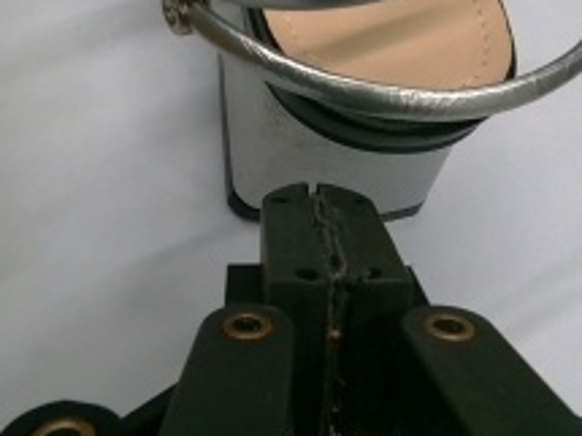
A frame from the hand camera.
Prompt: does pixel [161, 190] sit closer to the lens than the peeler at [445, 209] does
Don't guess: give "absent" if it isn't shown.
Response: absent

Prompt: Tell me how far it is between pixel [575, 372] and pixel [109, 353]. (Unit: cm)
Response: About 10.7 cm apart.

Prompt: Where in the image can you see the silver heel block? Don't guess: give "absent" if it isn't shown.
Response: [326, 161]

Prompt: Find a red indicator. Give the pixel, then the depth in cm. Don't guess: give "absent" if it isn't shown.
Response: absent

Prompt: Compute the norm of the vector from pixel [323, 423] to pixel [448, 201]. (Unit: cm)
Response: Best guess: 9.2 cm.

